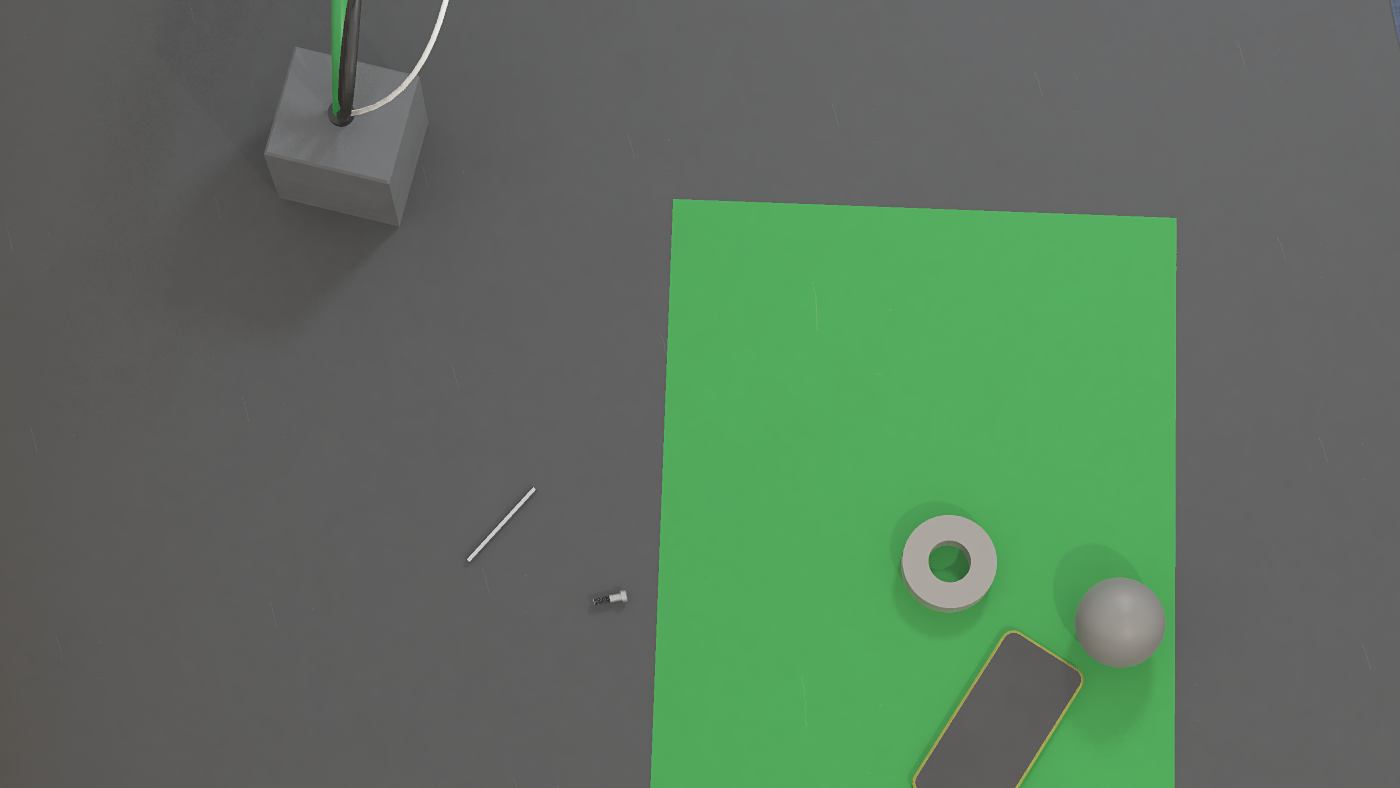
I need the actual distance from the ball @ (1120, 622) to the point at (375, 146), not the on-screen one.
~65 cm.
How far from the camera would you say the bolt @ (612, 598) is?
~263 cm.
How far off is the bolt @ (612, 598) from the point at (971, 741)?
~29 cm.
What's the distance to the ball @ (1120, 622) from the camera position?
~257 cm.
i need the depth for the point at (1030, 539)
~266 cm.
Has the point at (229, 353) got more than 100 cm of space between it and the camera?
Yes.
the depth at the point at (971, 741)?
~261 cm.
